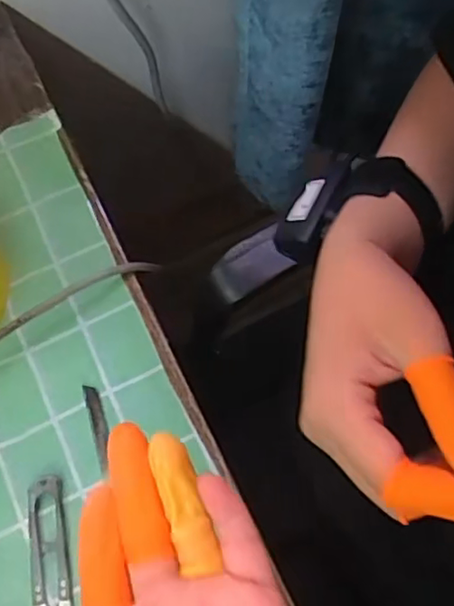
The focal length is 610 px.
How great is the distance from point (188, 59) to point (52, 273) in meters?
0.29

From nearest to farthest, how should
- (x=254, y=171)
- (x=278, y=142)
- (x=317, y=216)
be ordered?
(x=317, y=216), (x=278, y=142), (x=254, y=171)

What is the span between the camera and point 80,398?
1.295 feet

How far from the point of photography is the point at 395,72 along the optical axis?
61.4cm

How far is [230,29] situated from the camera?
56.9cm

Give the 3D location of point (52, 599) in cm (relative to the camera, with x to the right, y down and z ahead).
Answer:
(-10.0, 16.8, 36.8)

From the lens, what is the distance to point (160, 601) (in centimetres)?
22.2

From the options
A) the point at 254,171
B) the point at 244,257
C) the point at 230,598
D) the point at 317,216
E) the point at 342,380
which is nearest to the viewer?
the point at 230,598

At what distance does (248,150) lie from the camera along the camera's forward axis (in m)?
0.69

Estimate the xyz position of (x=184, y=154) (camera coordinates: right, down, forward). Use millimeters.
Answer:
(-61, -223, 891)

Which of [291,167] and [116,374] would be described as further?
[291,167]

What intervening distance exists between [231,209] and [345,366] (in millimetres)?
735

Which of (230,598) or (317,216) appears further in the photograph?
(317,216)

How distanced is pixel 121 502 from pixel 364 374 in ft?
0.38

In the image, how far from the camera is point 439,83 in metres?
0.37

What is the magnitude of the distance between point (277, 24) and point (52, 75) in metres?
0.40

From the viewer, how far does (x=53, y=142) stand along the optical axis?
43.8cm

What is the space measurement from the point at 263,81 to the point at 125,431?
392 mm

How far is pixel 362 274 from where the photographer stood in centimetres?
29.3

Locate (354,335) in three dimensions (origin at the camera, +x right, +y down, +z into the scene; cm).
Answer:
(5.9, 1.4, 28.0)

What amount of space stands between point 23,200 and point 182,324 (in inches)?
9.00

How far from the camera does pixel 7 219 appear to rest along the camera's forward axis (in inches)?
16.77

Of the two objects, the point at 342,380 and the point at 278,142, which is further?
the point at 278,142
